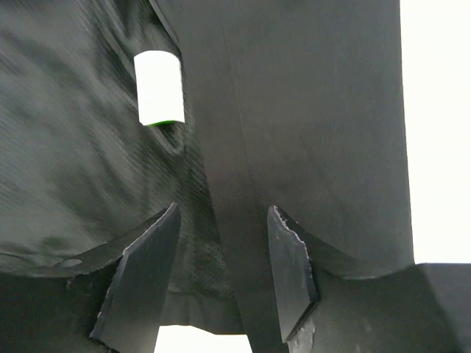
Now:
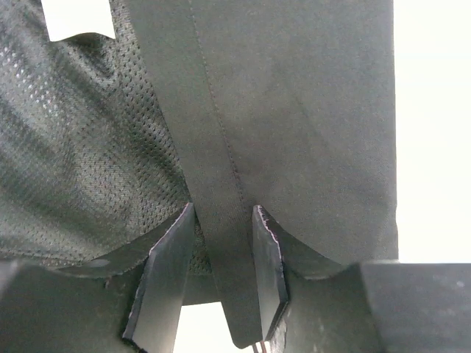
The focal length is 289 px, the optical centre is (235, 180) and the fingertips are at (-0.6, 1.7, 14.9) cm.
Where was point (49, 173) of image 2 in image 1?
[132, 214]
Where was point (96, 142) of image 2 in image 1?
[165, 192]
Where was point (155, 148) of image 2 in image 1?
[204, 197]
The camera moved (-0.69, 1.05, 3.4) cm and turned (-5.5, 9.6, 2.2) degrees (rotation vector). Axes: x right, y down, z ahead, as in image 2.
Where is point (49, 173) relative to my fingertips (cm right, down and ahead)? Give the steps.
Same point in image 1: (132, 214)
Lens distortion: small
With the camera's turn undone = (132, 214) rotated by (5.5, -9.6, -2.2) degrees = (75, 193)
Shift in x = 75 − 49 = 26 px
Pixels from centre = 75 − 235 = -160 px
Depth = (focal length × move right − pixels from centre × move ahead) / shift = (289 × (-0.69) − (-160) × 3.4) / 26 = (-199.41 − (-544)) / 26 = 344.59 / 26 = 13.3 cm
Right of the camera ≈ -8.7 cm
Down from the camera ≈ -0.4 cm
From the fingertips = (right, down, depth) − fingertips = (-8.7, -0.4, 13.3) − (-0.6, 1.7, 14.9) = (-8.1, -2.1, -1.6) cm
Between the fingers? no
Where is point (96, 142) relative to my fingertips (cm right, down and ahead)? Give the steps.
Same point in image 1: (165, 192)
Lens distortion: small
With the camera's turn undone = (165, 192) rotated by (5.5, -9.6, -2.2) degrees = (111, 168)
Shift in y = 168 − 142 = 26 px
Pixels from centre = 168 − 180 = -12 px
Depth = (focal length × move down − pixels from centre × move ahead) / shift = (289 × 1.05 − (-12) × 3.4) / 26 = (303.45 − (-40.8)) / 26 = 344.25 / 26 = 13.2 cm
Right of the camera = (x − centre x) × depth / focal length = (96 − 235) × 13.2 / 289 = -6.3 cm
Down from the camera = (y − centre y) × depth / focal length = (142 − 180) × 13.2 / 289 = -1.7 cm
From the fingertips = (right, down, depth) − fingertips = (-6.3, -1.7, 13.2) − (-0.6, 1.7, 14.9) = (-5.7, -3.4, -1.7) cm
Between the fingers? no
